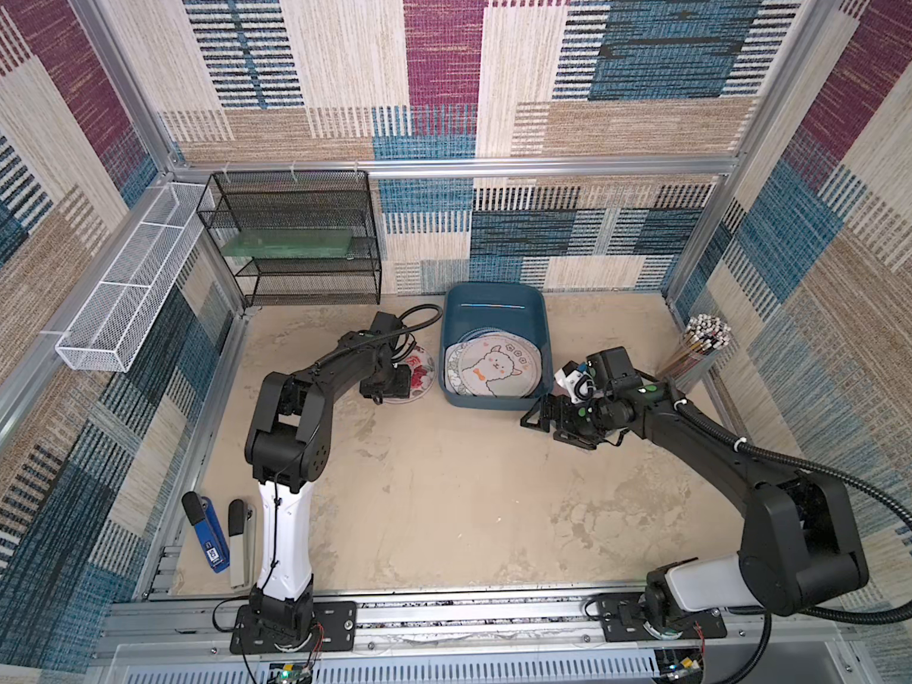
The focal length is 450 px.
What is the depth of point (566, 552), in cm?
82.4
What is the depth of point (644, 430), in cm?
62.8
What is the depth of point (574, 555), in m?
0.82
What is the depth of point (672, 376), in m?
1.00
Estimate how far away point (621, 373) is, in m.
0.70
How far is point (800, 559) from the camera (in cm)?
43.5
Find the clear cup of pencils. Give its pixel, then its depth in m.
(706, 335), 0.899 m
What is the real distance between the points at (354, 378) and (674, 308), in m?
0.98
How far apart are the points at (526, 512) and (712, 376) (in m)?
0.61
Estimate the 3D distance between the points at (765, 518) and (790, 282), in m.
0.61
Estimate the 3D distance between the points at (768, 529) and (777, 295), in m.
0.63
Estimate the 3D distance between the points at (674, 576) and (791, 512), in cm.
26.9
